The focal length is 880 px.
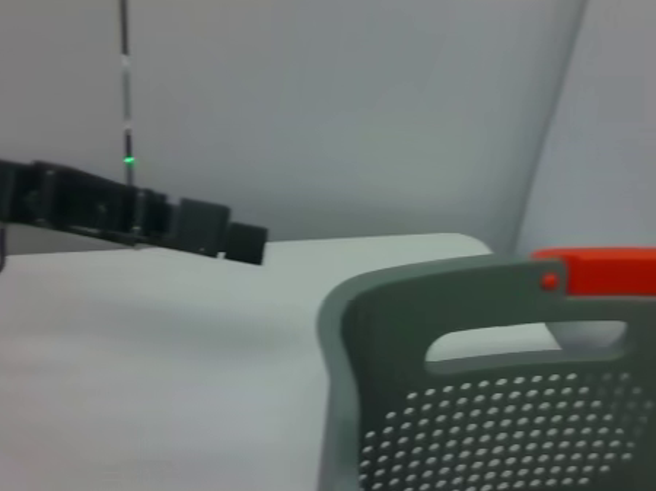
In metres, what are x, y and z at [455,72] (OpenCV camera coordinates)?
(0.109, -0.148, 0.759)

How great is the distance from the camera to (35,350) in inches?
23.79

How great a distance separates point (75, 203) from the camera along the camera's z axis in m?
0.461

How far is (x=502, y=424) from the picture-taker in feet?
1.590

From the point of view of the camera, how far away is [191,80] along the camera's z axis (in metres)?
0.721

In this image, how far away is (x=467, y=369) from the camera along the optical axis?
457mm

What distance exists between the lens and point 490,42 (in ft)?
2.455

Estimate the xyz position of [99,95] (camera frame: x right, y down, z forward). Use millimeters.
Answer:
(-179, -118, 715)

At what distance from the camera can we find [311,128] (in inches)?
30.19

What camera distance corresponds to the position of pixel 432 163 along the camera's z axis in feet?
2.650

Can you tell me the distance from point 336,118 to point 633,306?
37.5cm

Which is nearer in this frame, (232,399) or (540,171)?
(232,399)

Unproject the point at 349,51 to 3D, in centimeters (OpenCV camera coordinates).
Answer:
(1.8, -15.9, 73.1)

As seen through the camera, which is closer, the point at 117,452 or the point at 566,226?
the point at 117,452

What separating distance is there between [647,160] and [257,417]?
0.338 meters

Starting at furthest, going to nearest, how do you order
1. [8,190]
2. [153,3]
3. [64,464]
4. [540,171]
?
[540,171]
[153,3]
[64,464]
[8,190]

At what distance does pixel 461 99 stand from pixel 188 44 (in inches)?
9.35

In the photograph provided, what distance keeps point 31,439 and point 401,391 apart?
0.788 ft

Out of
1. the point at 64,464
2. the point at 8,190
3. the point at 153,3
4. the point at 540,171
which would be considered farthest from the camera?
the point at 540,171

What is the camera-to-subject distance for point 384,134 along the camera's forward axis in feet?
2.568

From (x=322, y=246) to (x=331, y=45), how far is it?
164 mm

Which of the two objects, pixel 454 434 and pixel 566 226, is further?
pixel 566 226

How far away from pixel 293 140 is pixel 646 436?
398mm
